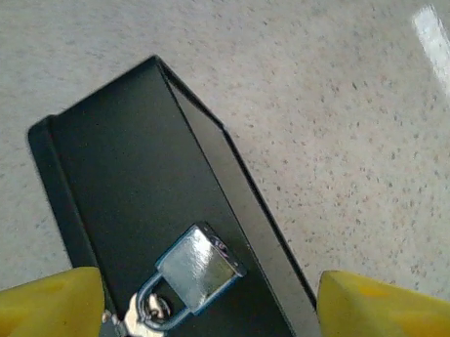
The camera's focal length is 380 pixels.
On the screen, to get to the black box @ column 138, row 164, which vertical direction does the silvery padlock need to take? up
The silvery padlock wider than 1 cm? Yes
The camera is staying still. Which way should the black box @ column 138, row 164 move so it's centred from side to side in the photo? right
